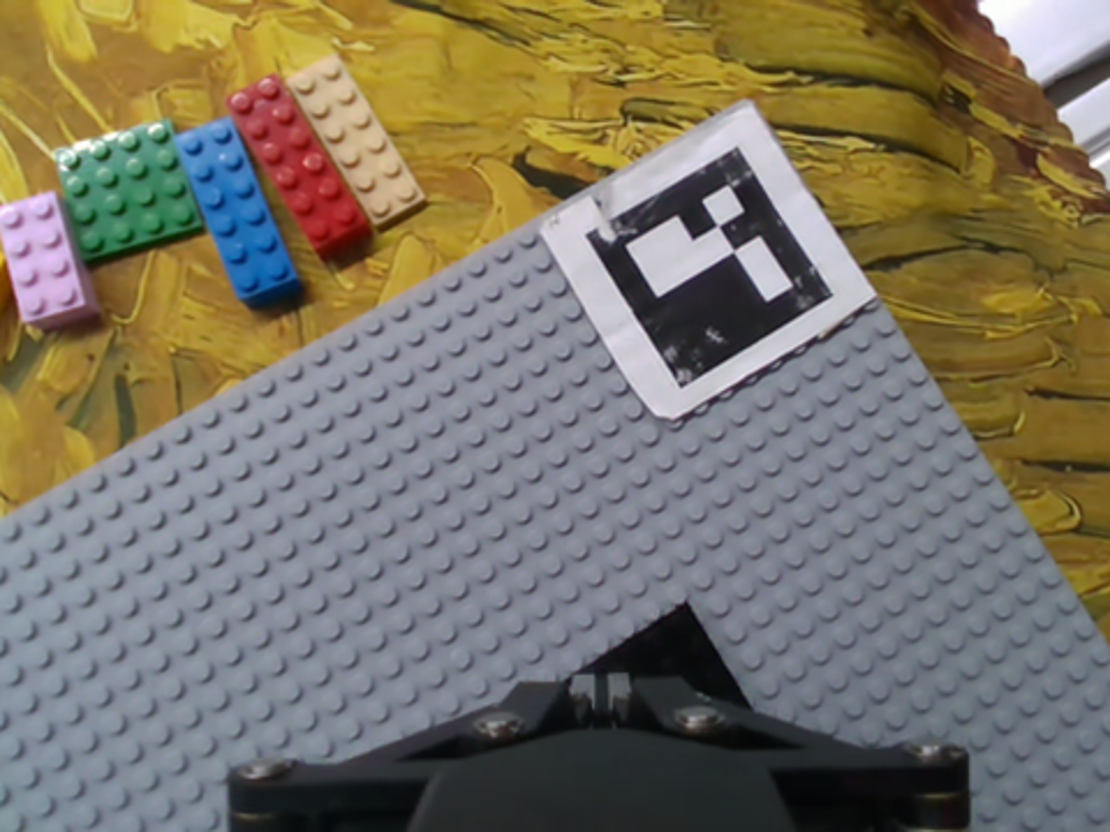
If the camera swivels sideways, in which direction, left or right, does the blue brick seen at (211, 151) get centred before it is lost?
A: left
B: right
A
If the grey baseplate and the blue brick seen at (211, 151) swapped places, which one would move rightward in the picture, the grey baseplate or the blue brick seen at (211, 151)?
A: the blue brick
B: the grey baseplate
A
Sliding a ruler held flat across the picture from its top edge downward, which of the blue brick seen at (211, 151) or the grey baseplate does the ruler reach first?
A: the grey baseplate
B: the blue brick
B
